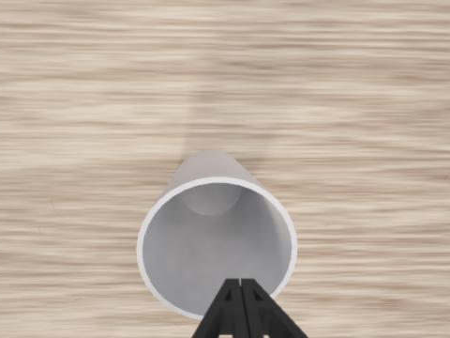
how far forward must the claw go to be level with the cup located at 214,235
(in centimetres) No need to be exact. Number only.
14
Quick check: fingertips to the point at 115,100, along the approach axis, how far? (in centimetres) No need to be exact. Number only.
17
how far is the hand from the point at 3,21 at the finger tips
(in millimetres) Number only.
253
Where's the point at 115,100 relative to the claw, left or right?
left
